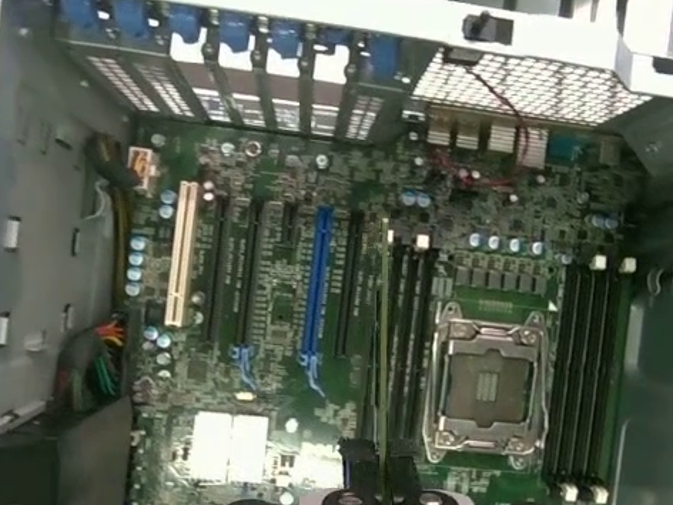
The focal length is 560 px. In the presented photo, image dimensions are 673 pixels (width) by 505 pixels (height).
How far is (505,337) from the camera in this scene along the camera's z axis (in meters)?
0.353

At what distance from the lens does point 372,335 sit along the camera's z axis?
0.352m

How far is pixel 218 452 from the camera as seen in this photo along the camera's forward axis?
0.334 metres

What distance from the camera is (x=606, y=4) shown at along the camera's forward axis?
393 mm

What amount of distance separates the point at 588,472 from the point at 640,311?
11.1cm

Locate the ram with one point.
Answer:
(385,351)

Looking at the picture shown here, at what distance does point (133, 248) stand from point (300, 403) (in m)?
0.138

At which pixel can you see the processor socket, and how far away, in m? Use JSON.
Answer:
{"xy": [485, 387], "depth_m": 0.353}

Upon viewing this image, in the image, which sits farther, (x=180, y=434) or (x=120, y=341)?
(x=180, y=434)

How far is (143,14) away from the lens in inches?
9.16

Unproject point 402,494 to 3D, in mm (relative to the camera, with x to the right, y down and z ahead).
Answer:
(14, 51, 114)

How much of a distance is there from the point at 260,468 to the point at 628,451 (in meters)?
0.235

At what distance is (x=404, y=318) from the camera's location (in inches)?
13.89

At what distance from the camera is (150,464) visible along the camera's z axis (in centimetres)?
34.2

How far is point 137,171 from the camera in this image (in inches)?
12.38

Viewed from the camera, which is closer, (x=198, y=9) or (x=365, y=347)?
(x=198, y=9)

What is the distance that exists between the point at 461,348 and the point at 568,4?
250 mm

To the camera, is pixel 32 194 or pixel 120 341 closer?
pixel 32 194

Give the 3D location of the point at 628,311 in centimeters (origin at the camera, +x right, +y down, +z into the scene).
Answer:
(19.4, 3.9, 36.4)
